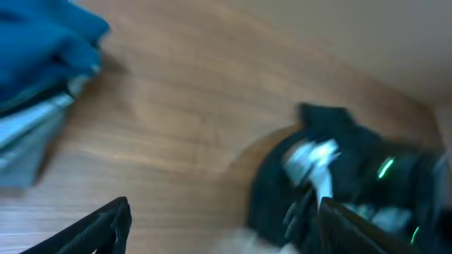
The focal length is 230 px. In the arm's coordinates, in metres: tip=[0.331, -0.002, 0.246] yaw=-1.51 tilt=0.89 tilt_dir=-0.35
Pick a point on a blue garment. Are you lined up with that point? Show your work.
Blue garment: at (51, 31)
Where the gripper would land, going straight down: (140, 207)
Error right in the picture ≈ -0.107 m
Error up in the picture ≈ 0.134 m
Picture right, in the arm's axes = (cos(yaw), sin(yaw)) = (cos(-1.51), sin(-1.51)) = (0.061, -0.998)
Picture up, in the arm's axes = (-sin(yaw), cos(yaw)) = (0.998, 0.061)
Move = error right · picture right + error up · picture up = -0.107 · (0.061, -0.998) + 0.134 · (0.998, 0.061) = (0.127, 0.115) m
Target = tip + move = (0.331, -0.002) + (0.127, 0.115) = (0.458, 0.113) m
Distance to move = √(0.127² + 0.115²) = 0.171 m
Lined up (within 0.02 m)? 0.171 ≥ 0.02, so no
